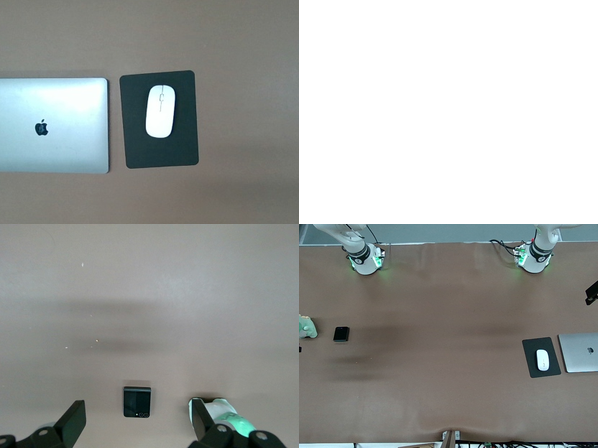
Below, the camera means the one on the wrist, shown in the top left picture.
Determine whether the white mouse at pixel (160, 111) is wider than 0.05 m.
Yes.
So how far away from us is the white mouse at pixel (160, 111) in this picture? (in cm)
59.7 cm.
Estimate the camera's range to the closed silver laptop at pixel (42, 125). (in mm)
624 mm.
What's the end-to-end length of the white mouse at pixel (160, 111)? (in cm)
11.3 cm.
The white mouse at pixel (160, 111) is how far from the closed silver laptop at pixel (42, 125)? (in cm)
26.6 cm.
